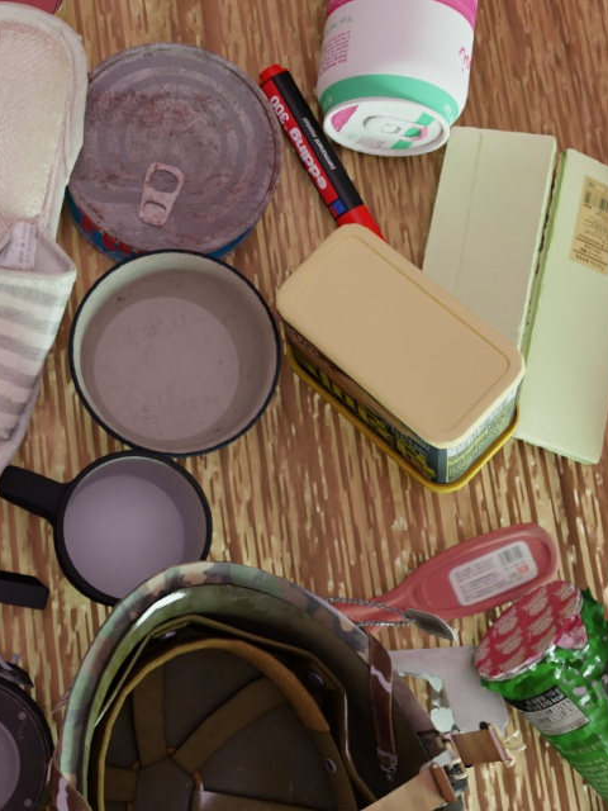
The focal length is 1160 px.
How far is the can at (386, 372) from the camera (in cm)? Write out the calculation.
Edges: (296, 268), (502, 444)
Physical span ~ 14.6 cm
Apparent span = sqrt((502 - 296)**2 + (444 - 268)**2) = 271 px
Depth = focal length * physical span / apparent span = 1160 * 14.6 / 271 = 62.5 cm
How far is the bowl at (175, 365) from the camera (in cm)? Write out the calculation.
Edges: (68, 353), (282, 353)
Physical span ~ 12.1 cm
Apparent span = 282 - 68 = 214 px
Depth = focal length * physical span / apparent span = 1160 * 12.1 / 214 = 65.6 cm
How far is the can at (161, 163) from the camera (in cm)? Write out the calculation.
Edges: (74, 166), (282, 166)
Physical span ~ 12.3 cm
Apparent span = 282 - 74 = 208 px
Depth = focal length * physical span / apparent span = 1160 * 12.3 / 208 = 68.6 cm
